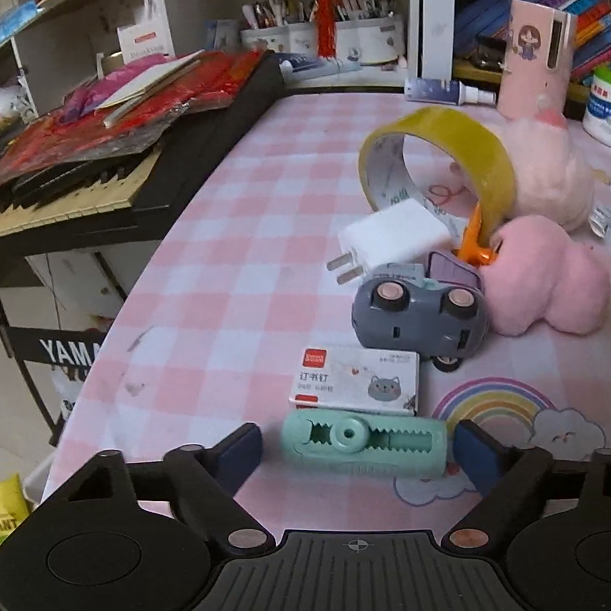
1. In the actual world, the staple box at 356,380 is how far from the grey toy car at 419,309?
The segment joining the staple box at 356,380 and the grey toy car at 419,309 has a length of 40mm.
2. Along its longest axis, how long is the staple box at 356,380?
Based on the photo, the length of the staple box at 356,380 is estimated at 52mm.
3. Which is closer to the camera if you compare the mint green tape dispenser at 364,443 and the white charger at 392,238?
Measured from the camera, the closer of the mint green tape dispenser at 364,443 and the white charger at 392,238 is the mint green tape dispenser.
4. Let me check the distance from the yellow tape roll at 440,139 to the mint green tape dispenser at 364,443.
As the crow flies, the yellow tape roll at 440,139 to the mint green tape dispenser at 364,443 is 148mm.
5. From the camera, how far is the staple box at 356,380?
The z-distance from the camera to the staple box at 356,380 is 161mm.
